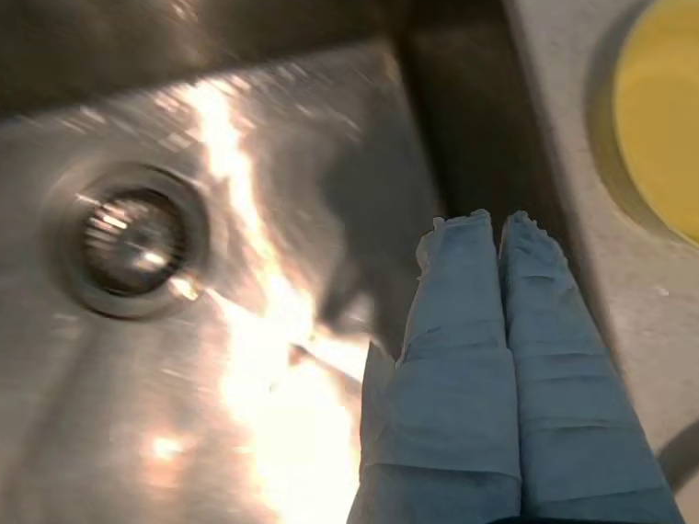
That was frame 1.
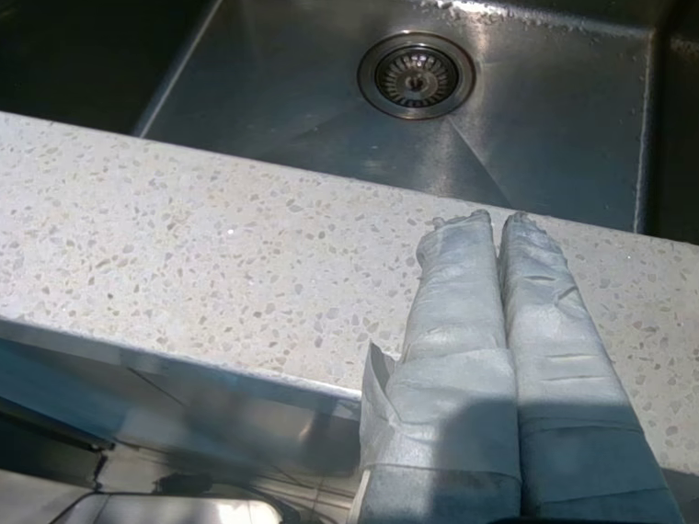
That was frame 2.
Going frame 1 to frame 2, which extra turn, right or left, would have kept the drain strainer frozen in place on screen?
right

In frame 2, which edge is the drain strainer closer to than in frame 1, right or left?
right

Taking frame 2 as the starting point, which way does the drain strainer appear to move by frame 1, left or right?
left

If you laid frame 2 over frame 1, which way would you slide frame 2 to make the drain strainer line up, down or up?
down

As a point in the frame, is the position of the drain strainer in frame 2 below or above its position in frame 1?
above

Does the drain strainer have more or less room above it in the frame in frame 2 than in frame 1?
less

